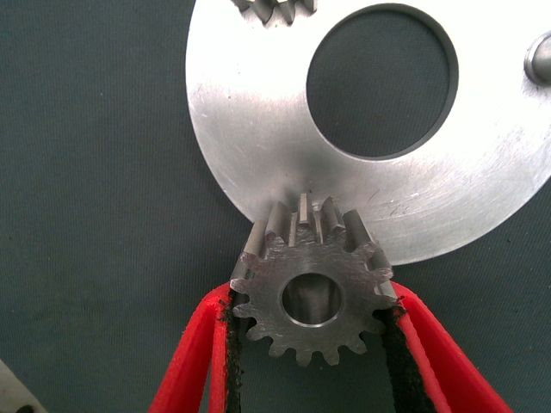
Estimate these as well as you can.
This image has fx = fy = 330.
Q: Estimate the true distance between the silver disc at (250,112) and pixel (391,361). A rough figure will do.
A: 9 centimeters
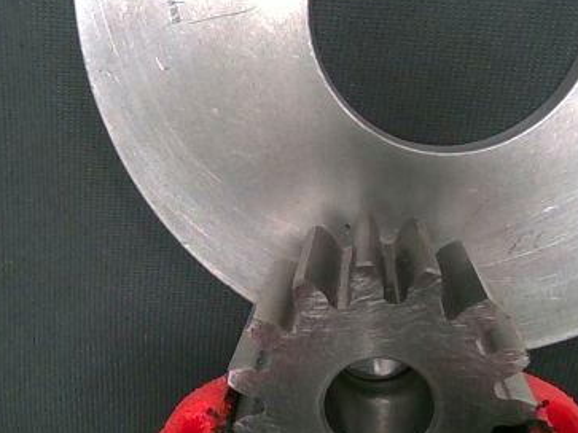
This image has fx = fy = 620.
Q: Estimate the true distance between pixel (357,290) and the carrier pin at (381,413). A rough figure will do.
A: 2 centimeters
